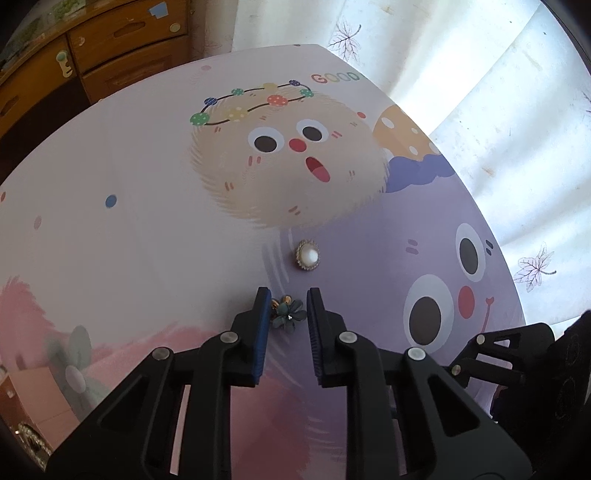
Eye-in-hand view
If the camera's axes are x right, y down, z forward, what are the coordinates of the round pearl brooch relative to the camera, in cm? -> (1.2, 1.5, 14.2)
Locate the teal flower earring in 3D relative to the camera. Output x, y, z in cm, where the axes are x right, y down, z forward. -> (0.0, 4.9, 13.0)
